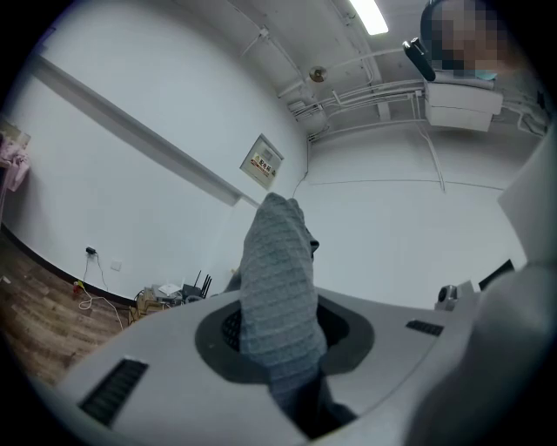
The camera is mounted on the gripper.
In this photo, of the surface at (x=399, y=259) and the surface at (x=350, y=182), the one closer to the camera is the surface at (x=399, y=259).
The distance from the camera to the surface at (x=320, y=254) comes out to 4.2 feet.
The range from the camera to the surface at (x=316, y=131) is 5.8 feet.
Between the surface at (x=327, y=224) and the surface at (x=177, y=247), the one that lies farther from the camera is the surface at (x=327, y=224).
